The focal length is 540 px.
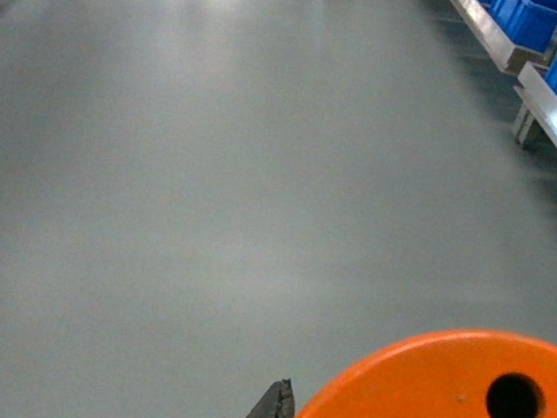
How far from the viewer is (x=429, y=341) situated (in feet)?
0.23

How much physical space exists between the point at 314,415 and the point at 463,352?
0.02 meters

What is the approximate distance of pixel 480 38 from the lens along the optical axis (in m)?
2.33

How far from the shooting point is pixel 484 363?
2.60 inches

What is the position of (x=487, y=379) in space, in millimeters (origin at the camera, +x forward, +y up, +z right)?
(66, -22, 27)

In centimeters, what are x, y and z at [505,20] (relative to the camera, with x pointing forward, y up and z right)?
(220.6, 78.3, 94.1)

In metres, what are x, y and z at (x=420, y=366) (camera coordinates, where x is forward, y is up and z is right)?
(0.067, -0.021, 0.018)

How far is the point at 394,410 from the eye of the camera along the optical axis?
0.07 metres

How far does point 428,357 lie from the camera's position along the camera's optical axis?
67mm

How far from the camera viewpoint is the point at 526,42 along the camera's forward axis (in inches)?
83.56

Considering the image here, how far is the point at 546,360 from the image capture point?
2.55 inches

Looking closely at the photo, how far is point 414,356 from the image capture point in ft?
0.22

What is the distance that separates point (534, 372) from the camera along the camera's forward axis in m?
0.07
